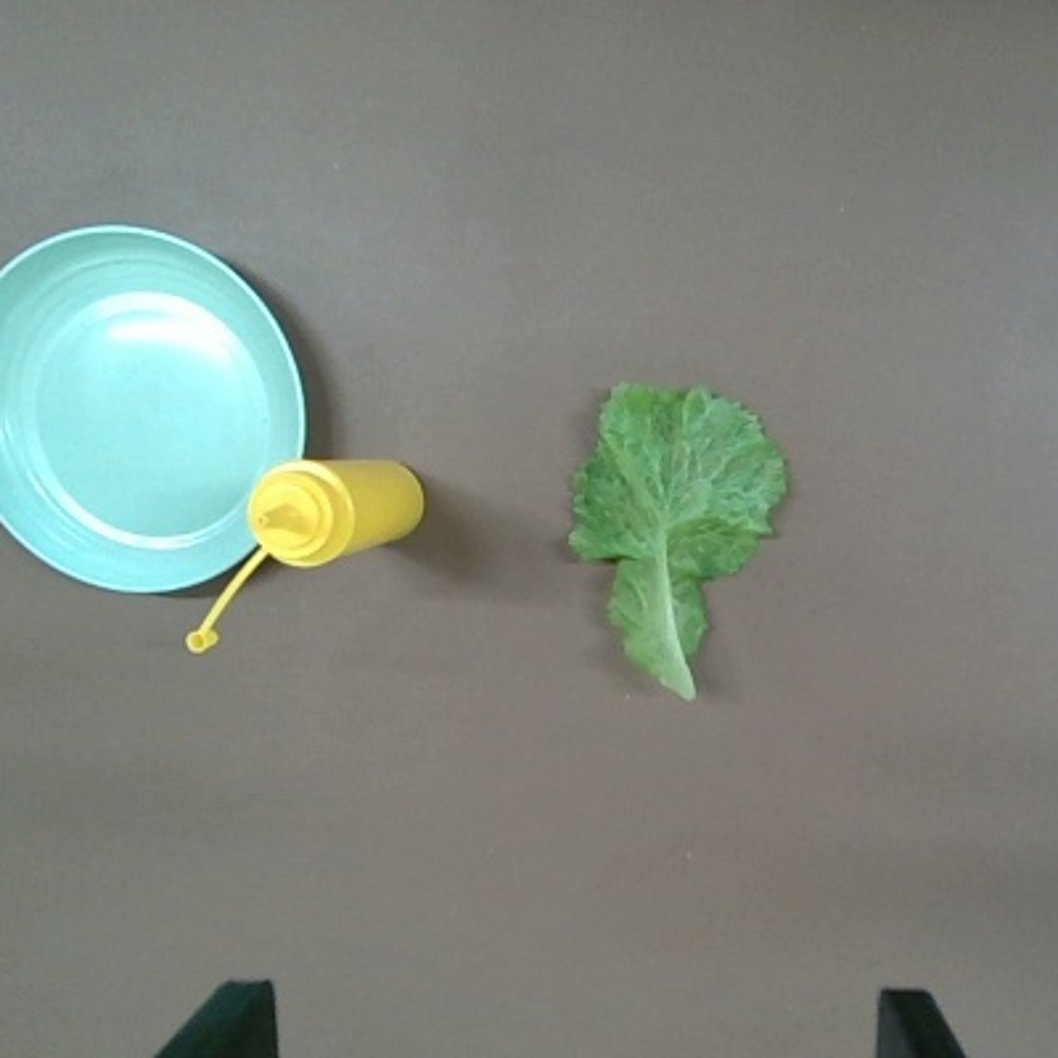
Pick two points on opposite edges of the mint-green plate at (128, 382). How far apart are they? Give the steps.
Real span ≈ 19.9 cm
Edge pixels: (45, 563), (201, 250)
Apparent span = √((201 - 45)² + (563 - 250)²) = 350 px
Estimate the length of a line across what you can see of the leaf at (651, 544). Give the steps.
Real span ≈ 14.1 cm
Edge pixels: (613, 626), (720, 398)
Apparent span = √((720 - 613)² + (626 - 398)²) = 252 px
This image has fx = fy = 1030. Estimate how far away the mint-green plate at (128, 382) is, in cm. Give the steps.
Depth = focal length · real span / apparent span = 1030 · 19.9 / 350 = 58.6 cm
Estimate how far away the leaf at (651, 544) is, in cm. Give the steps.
Depth = focal length · real span / apparent span = 1030 · 14.1 / 252 = 57.6 cm
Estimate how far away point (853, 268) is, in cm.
55.9
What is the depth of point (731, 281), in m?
0.563
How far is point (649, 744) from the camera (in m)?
0.614
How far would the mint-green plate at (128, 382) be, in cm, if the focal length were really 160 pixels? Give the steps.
Depth = focal length · real span / apparent span = 160 · 19.9 / 350 = 9.1 cm
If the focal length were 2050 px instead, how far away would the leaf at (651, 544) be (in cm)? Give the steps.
Depth = focal length · real span / apparent span = 2050 · 14.1 / 252 = 114.7 cm
